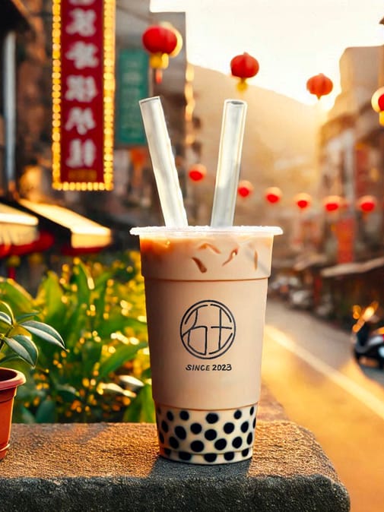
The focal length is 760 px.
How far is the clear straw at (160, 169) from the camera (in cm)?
162.8
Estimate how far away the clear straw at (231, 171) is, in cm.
161.5
